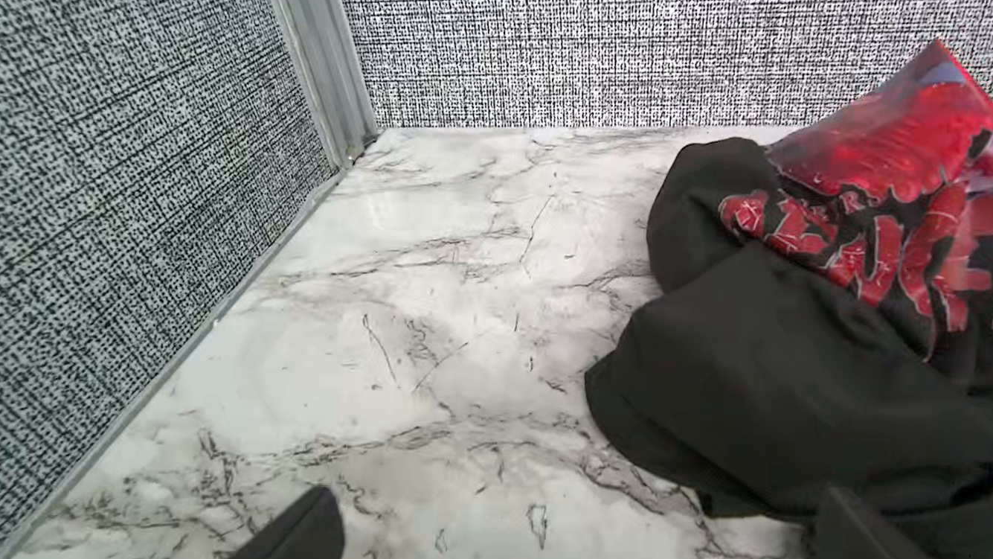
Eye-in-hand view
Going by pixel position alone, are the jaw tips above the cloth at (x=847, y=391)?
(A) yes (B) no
B
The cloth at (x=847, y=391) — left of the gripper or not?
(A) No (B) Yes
A
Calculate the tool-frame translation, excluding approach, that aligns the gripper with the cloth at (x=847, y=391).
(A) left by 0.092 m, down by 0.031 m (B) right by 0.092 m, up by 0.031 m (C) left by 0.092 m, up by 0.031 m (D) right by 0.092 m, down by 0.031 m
D
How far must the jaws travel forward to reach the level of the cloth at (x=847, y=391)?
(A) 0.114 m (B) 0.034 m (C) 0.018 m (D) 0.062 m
D
